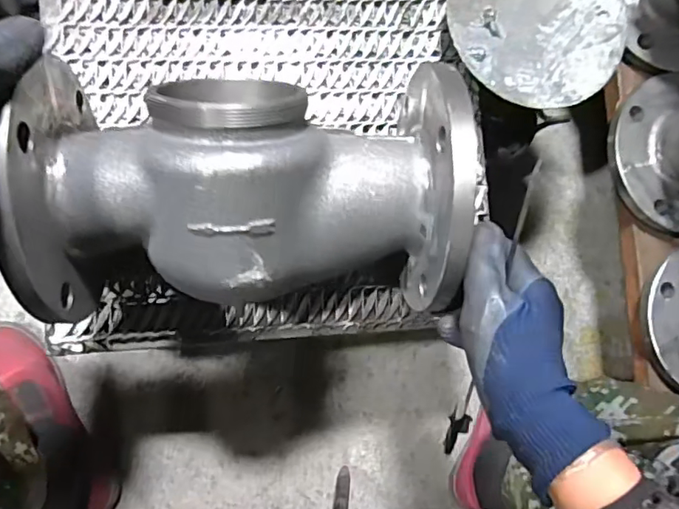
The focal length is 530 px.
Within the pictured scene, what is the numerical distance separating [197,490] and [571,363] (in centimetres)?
51.5

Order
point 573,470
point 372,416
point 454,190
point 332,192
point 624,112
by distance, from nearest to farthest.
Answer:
point 573,470, point 454,190, point 332,192, point 624,112, point 372,416

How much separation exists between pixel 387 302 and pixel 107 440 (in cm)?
38.8

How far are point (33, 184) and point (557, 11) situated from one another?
1.448 ft

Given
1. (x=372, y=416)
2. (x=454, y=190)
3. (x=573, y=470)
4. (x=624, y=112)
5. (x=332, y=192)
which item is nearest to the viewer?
(x=573, y=470)

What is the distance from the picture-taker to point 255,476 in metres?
0.635

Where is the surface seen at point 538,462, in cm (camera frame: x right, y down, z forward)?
(10.7, 11.2, 27.6)

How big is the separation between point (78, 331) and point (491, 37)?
430 mm

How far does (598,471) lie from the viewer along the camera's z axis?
10.47 inches

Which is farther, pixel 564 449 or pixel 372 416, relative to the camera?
pixel 372 416

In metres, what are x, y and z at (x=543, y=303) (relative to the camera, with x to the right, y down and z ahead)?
(0.121, 0.030, 0.313)

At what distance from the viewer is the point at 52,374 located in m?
0.600

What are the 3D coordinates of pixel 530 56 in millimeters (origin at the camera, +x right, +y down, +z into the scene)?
(166, -170, 480)

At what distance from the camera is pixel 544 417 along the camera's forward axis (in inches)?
11.01

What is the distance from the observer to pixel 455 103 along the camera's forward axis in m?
0.324

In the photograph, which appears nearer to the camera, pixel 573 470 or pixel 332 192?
pixel 573 470

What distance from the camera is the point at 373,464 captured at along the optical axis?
65.2 centimetres

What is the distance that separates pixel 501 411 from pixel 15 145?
30.3 centimetres

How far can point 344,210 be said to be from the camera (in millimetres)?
353

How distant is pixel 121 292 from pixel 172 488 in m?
0.298

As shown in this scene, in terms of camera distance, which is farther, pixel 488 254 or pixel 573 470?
pixel 488 254

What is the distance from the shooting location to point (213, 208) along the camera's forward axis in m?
0.325

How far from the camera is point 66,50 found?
47.7 cm
